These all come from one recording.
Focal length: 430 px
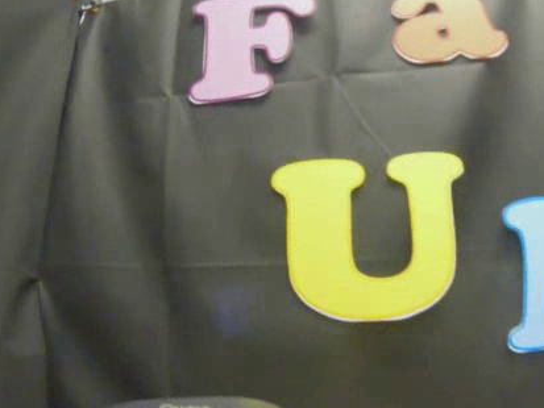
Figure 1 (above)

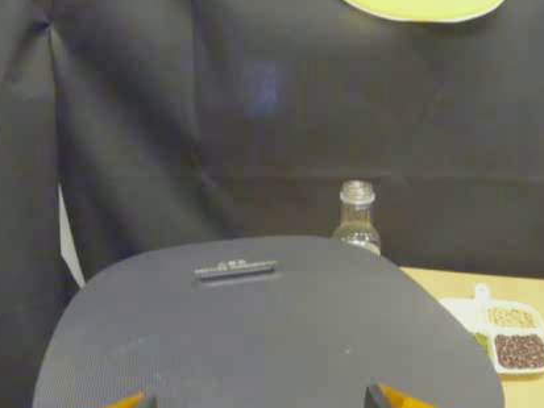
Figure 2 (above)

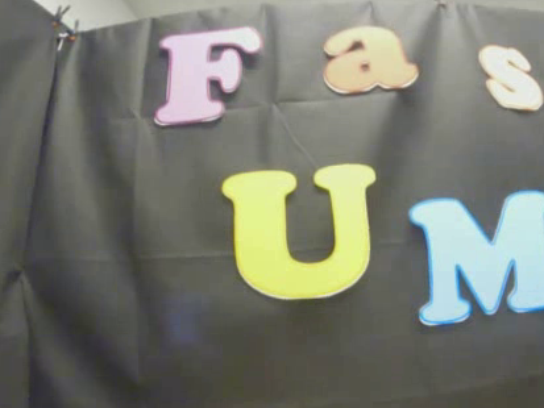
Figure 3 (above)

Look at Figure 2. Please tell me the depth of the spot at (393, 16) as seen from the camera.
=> 0.583 metres.
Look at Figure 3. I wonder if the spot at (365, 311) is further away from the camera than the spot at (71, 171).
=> Nope.
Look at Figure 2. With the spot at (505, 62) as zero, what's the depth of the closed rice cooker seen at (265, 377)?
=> -0.386 metres.
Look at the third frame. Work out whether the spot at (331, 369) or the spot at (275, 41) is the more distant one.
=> The spot at (275, 41).
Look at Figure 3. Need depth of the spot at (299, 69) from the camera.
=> 1.123 metres.
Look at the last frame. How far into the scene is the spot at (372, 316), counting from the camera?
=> 0.881 metres.
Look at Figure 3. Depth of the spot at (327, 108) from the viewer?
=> 1.063 metres.
